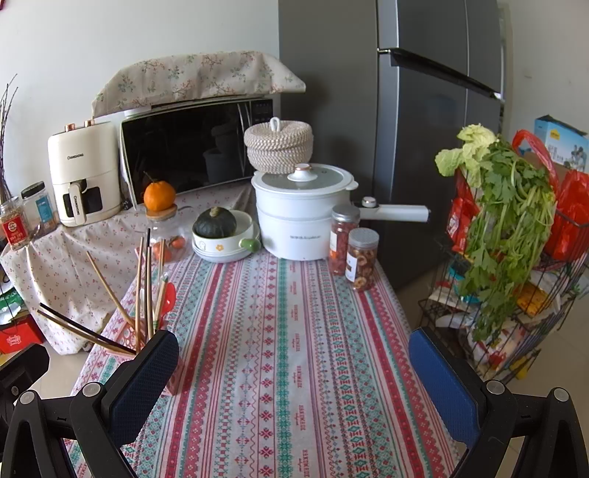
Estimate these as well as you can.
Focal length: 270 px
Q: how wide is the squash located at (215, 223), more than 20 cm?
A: No
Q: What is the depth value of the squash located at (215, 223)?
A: Approx. 61.9 cm
